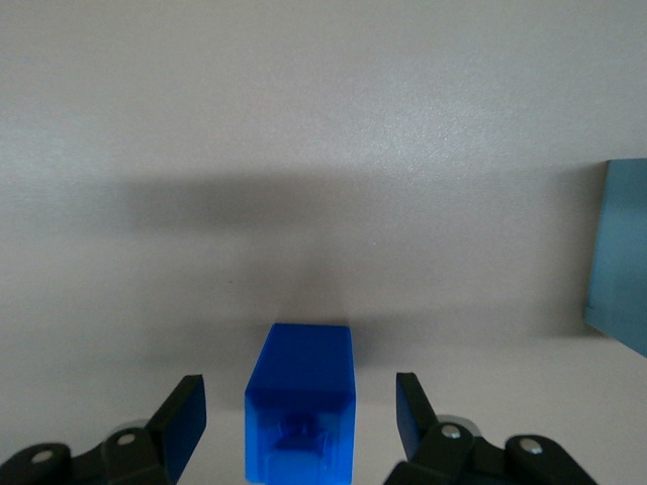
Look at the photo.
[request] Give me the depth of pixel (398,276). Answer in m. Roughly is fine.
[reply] around 0.22 m
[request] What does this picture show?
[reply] Two black gripper fingers sit on either side of a bright blue block on a pale surface, with a duller blue object partly in view at the right edge.
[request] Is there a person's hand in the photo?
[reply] No, there is no person's hand in view.
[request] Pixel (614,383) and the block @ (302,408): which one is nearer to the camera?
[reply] the block @ (302,408)
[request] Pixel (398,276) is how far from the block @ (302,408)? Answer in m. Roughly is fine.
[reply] around 0.09 m
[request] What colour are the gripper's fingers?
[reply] Mostly black
